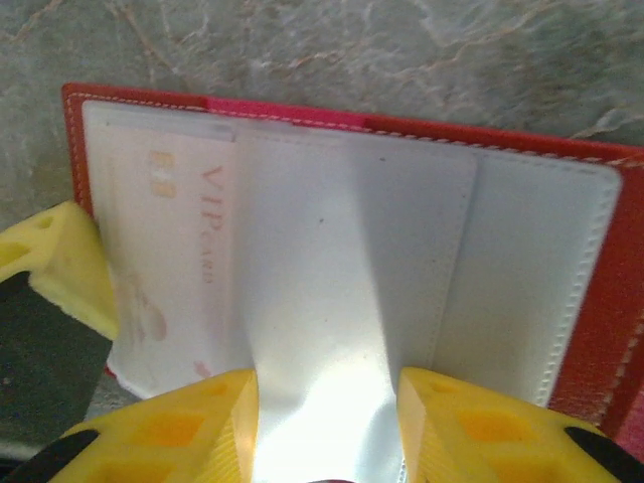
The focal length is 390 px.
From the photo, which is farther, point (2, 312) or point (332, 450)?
point (332, 450)

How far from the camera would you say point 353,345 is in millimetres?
95

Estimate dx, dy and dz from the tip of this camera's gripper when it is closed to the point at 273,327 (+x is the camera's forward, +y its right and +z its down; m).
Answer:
(0.010, -0.014, -0.012)

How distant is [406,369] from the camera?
87 mm

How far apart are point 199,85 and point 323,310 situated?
65 millimetres

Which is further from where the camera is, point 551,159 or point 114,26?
point 114,26

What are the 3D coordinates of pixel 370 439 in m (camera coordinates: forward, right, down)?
(0.102, 0.012, 0.052)

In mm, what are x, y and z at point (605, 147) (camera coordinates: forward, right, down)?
(65, 47, -15)

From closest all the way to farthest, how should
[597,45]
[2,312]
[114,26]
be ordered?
1. [597,45]
2. [2,312]
3. [114,26]

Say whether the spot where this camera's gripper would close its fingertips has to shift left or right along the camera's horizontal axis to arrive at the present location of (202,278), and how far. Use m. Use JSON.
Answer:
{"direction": "left", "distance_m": 0.034}

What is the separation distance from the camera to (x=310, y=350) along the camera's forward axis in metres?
0.100

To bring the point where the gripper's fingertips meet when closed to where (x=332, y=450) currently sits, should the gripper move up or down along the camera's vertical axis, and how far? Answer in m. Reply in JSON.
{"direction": "down", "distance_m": 0.023}

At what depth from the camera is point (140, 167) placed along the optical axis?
10.8cm

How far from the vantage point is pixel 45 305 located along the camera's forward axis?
0.093 m

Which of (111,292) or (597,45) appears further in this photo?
(111,292)

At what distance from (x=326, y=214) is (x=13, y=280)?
0.239 ft

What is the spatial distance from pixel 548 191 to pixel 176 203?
88mm

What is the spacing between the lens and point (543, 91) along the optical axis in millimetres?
67

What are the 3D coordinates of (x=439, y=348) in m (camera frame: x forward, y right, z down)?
(0.086, 0.025, 0.024)

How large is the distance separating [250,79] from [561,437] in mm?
93

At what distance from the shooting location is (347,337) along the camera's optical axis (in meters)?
0.095

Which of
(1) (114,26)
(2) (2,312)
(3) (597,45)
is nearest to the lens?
(3) (597,45)

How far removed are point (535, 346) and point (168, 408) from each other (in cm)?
7.2

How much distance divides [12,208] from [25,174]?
22mm

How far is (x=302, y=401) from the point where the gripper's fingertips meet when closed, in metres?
0.017

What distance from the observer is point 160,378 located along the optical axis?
128mm

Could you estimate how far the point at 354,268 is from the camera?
0.291ft
